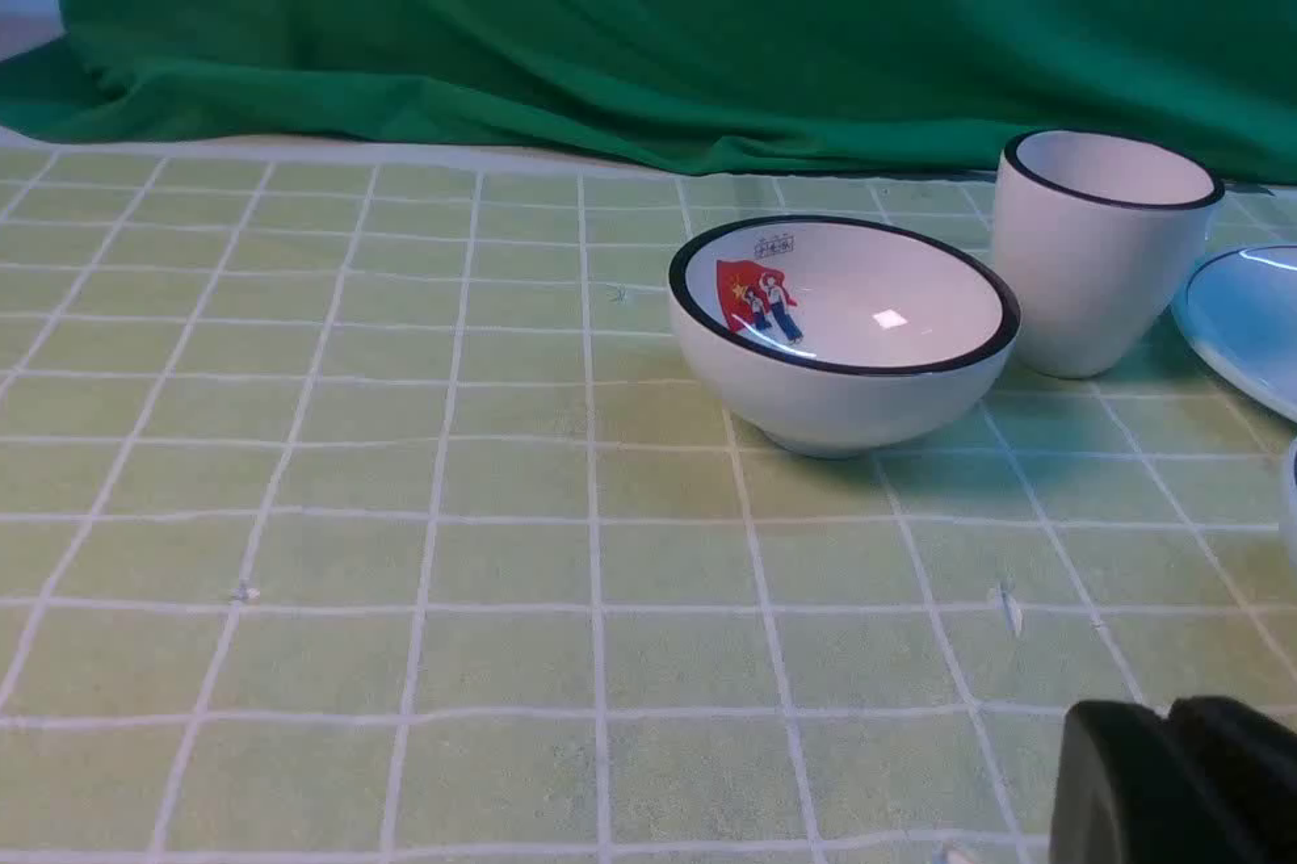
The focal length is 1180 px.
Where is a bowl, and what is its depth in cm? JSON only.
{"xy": [843, 323], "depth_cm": 42.7}
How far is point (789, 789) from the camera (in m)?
0.276
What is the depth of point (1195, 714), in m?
0.110
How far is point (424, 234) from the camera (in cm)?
50.5
